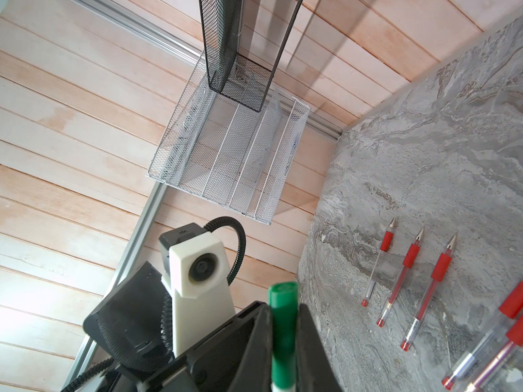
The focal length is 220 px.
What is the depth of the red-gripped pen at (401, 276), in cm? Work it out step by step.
Physical size: about 14.1 cm
Opposite edges: (380, 326), (423, 227)
Apparent size = sqrt((423 - 380)^2 + (326 - 227)^2) = 108 px
Depth = focal length * physical size / apparent size = 220 * 14.1 / 108 = 28.7 cm
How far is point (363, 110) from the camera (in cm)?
61.5
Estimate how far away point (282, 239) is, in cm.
68.5
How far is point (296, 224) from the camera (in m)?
0.698
